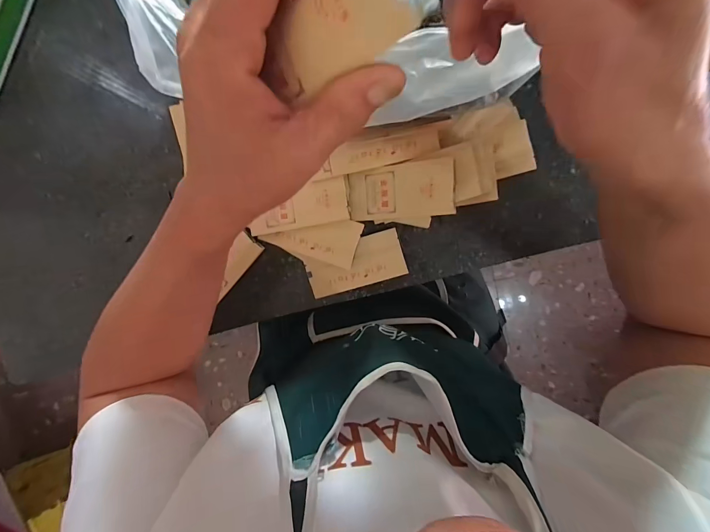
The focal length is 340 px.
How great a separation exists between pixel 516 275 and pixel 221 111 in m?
1.15

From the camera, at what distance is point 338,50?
12.8 cm

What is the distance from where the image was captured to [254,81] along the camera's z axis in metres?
0.14

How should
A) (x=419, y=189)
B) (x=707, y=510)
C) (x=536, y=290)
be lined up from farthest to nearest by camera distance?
(x=536, y=290), (x=419, y=189), (x=707, y=510)

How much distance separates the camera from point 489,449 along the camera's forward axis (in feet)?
0.74

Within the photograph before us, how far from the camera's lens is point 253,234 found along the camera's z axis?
36.9 cm

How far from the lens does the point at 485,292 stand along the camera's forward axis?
1.574 ft

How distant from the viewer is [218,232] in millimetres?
190

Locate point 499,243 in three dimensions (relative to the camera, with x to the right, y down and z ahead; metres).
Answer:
(0.157, -0.025, 0.367)

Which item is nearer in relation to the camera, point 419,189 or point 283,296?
point 419,189

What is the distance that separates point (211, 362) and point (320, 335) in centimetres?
94.1

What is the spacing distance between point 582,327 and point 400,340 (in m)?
1.06

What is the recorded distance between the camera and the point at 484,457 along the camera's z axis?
0.22m

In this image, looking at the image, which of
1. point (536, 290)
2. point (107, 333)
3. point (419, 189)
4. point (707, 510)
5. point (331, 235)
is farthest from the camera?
point (536, 290)

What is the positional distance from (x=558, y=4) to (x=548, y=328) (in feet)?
3.94

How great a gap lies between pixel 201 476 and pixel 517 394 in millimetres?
242

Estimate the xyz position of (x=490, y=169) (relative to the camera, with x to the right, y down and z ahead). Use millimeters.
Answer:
(130, -92, 320)

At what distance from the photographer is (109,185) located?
1.313 ft

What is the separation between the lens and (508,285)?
1122 mm

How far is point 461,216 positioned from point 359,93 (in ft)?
0.83

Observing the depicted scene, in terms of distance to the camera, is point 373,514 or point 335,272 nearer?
point 373,514

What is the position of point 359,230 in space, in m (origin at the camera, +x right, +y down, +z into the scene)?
(0.005, -0.038, 0.358)

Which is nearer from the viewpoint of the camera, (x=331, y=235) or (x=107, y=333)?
(x=107, y=333)
